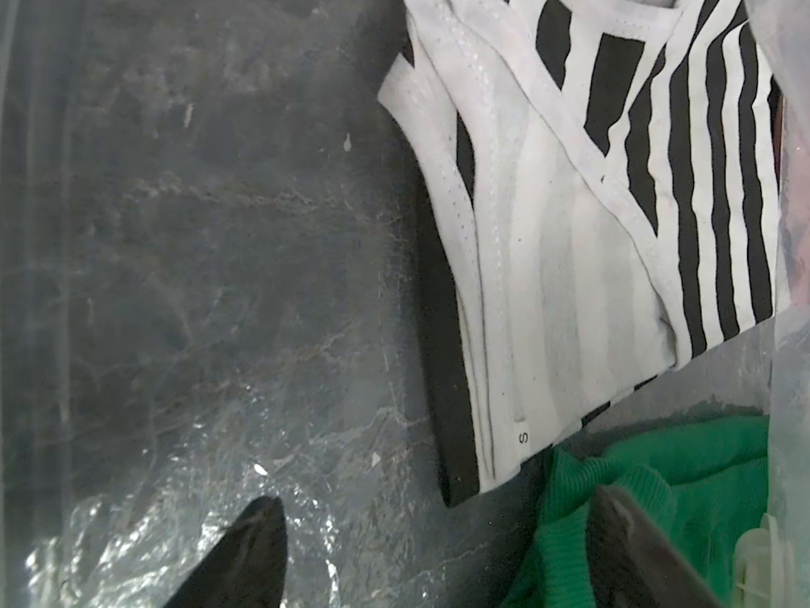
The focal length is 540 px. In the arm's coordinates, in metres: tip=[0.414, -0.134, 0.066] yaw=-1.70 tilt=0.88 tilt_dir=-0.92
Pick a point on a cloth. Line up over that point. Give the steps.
Cloth: pixel (582, 94)
Spot straight below the gripper: (309, 472)
Offset right in the image ≈ 0.090 m
Offset up in the image ≈ 0.104 m
Image right, in the arm's axes = (cos(yaw), sin(yaw)) = (cos(-1.70), sin(-1.70)) = (-0.129, -0.992)
Image up, in the arm's axes = (-sin(yaw), cos(yaw)) = (0.992, -0.129)
Move = offset right * image right + offset up * image up = 0.090 * (-0.129, -0.992) + 0.104 * (0.992, -0.129) = (0.092, -0.103) m
Target = tip + move = (0.414, -0.134) + (0.092, -0.103) = (0.506, -0.237) m
Distance to move = sqrt(0.092^2 + (-0.103)^2) = 0.138 m
Lined up already (within 0.02 m)? 0.138 >= 0.02, so no
